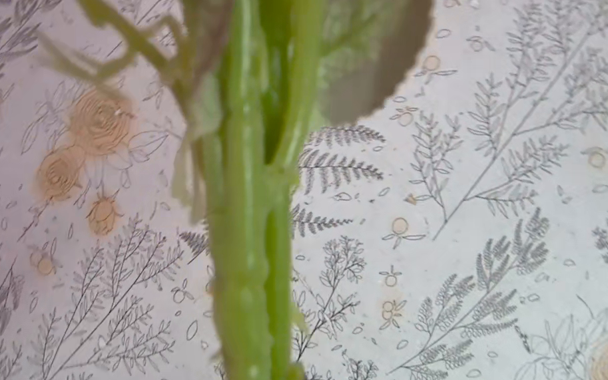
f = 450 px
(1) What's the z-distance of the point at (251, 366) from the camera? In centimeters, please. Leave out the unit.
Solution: 6.6
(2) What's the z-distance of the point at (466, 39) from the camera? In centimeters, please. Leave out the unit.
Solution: 24.7
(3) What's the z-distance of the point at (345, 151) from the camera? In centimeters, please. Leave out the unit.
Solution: 25.1
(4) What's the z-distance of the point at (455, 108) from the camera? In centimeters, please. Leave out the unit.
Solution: 24.7
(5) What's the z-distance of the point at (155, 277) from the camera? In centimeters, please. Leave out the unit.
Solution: 25.7
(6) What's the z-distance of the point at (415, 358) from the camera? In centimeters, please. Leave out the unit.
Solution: 24.6
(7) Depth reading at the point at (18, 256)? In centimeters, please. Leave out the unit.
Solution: 26.3
